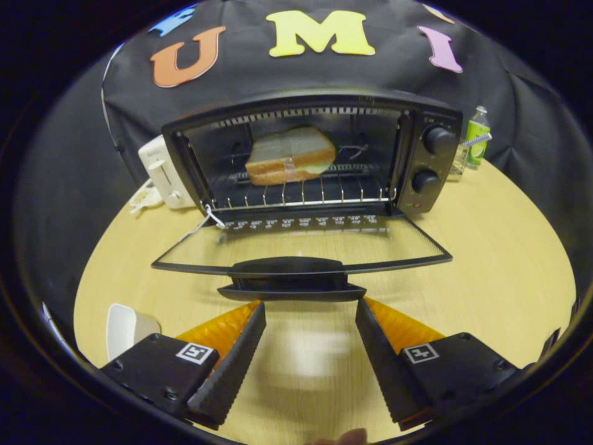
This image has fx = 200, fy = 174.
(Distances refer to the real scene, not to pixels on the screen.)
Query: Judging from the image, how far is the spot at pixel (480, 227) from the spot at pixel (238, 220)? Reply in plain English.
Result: The Euclidean distance from the spot at pixel (480, 227) to the spot at pixel (238, 220) measures 363 millimeters.
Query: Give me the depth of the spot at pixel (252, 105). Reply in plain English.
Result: The spot at pixel (252, 105) appears at a camera distance of 151 millimeters.
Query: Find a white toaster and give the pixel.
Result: (162, 173)
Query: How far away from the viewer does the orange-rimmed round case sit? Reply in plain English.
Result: There isn't an orange-rimmed round case in this view.
